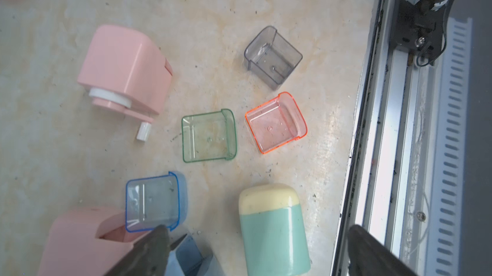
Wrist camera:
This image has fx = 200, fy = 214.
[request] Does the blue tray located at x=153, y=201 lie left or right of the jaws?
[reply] left
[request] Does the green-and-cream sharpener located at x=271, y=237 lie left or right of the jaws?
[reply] right
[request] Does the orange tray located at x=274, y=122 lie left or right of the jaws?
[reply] right
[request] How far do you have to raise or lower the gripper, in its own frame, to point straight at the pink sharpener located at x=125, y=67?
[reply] 4.6 cm up
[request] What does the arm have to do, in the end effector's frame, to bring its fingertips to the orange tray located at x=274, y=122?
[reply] 2.9 cm right / 2.9 cm down / 16.2 cm forward
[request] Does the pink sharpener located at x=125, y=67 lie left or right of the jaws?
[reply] left
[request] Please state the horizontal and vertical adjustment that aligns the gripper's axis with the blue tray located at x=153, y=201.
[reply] 11.3 cm left / 9.1 cm down
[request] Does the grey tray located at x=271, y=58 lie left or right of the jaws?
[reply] right
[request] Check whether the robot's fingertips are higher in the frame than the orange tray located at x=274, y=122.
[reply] no
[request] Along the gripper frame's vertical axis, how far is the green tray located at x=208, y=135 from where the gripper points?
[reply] 3.9 cm down
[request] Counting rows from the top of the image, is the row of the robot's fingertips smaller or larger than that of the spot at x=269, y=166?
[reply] larger
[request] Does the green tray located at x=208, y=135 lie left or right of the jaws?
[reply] left
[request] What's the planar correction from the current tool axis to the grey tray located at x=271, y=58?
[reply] 2.6 cm right / 3.7 cm up
